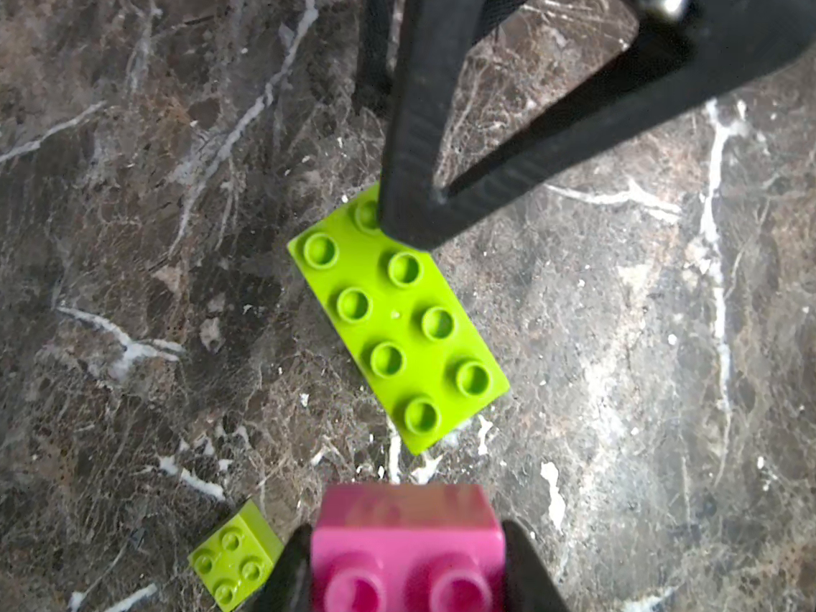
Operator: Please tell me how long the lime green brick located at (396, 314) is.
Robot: 6.3 centimetres
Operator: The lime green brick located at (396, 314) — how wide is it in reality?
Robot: 3.1 centimetres
